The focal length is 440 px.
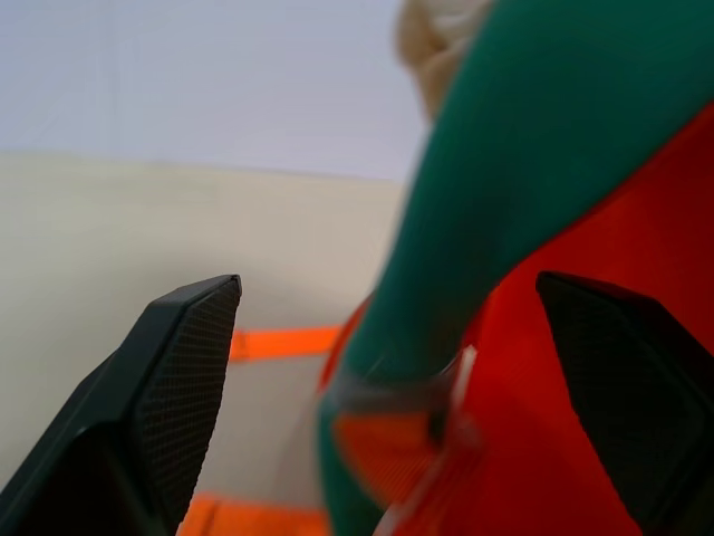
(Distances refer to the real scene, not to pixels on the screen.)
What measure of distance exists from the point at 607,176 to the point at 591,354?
0.033 metres

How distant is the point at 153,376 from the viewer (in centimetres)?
6.1

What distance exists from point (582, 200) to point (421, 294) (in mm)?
36

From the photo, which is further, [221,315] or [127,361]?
[221,315]

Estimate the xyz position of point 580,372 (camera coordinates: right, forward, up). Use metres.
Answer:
(0.044, 0.084, -0.020)

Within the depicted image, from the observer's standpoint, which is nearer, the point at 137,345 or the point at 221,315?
the point at 137,345

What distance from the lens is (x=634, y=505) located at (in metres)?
0.068

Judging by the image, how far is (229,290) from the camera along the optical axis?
0.317ft

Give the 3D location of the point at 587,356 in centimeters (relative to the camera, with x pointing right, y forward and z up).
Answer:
(4.4, 8.2, -1.7)

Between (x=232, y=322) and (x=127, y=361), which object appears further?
(x=232, y=322)

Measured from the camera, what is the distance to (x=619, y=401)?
0.235 feet

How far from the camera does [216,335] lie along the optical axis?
0.289ft

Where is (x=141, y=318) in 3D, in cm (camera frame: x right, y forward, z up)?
(-3.5, 7.2, -0.8)

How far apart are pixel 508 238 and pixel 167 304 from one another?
6.4 cm

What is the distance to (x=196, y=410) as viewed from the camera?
0.076 metres

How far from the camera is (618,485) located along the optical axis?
7.2 cm

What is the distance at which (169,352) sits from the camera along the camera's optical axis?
64 millimetres

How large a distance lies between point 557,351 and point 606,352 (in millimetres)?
17

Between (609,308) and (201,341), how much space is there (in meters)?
0.071

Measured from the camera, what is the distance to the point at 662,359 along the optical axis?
0.208ft
